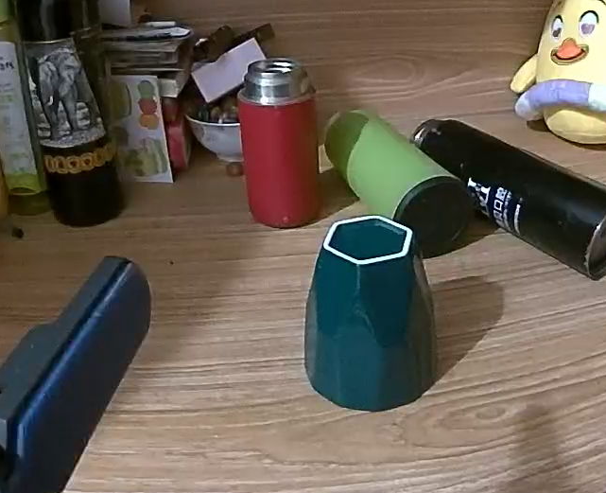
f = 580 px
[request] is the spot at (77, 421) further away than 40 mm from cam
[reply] yes
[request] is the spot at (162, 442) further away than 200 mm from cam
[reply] yes
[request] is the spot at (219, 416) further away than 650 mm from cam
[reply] no
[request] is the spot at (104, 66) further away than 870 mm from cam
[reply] no
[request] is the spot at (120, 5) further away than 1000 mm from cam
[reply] no
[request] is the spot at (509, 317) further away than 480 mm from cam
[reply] no
